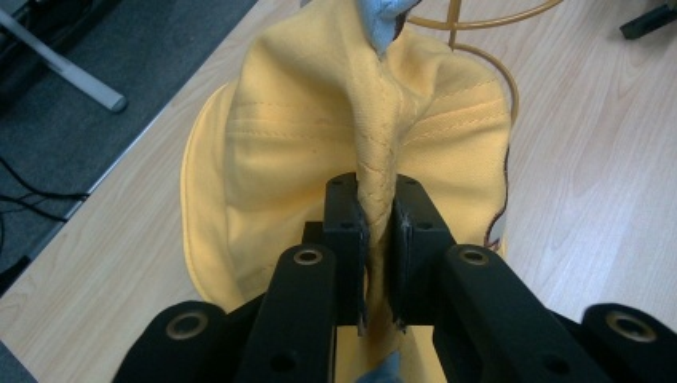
Work out how far point 476,136 is from the camera's viewpoint. [centimeters]
Answer: Roughly 13.8 cm.
Next: depth of point 530,225 minus depth of point 443,238. [centimeters]
Answer: Roughly 24.6 cm.
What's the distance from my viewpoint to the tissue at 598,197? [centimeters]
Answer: Not in frame.
what depth is the yellow hat at 294,134 at
[centimeters]
Answer: Roughly 12.9 cm.
